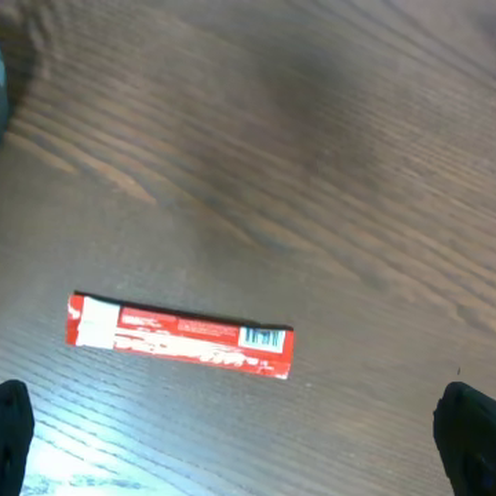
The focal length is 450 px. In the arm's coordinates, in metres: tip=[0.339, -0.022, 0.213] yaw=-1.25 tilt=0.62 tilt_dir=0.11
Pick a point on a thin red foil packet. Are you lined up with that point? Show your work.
Thin red foil packet: pixel (182, 335)
Going straight down, the gripper lands at: (182, 344)
Gap right in the image: about 0.000 m
Gap up in the image: about 0.006 m
Image right, in the arm's axes = (cos(yaw), sin(yaw)) = (cos(-1.25), sin(-1.25)) = (0.315, -0.949)
Image up, in the arm's axes = (-sin(yaw), cos(yaw)) = (0.949, 0.315)
Move = gap right * image right + gap up * image up = 0.000 * (0.315, -0.949) + 0.006 * (0.949, 0.315) = (0.006, 0.002) m
Goal = tip + move = (0.339, -0.022) + (0.006, 0.002) = (0.345, -0.020) m
Distance to move = sqrt(0.006^2 + 0.002^2) = 0.006 m
Lined up (within 0.02 m)? 0.006 < 0.02, so yes
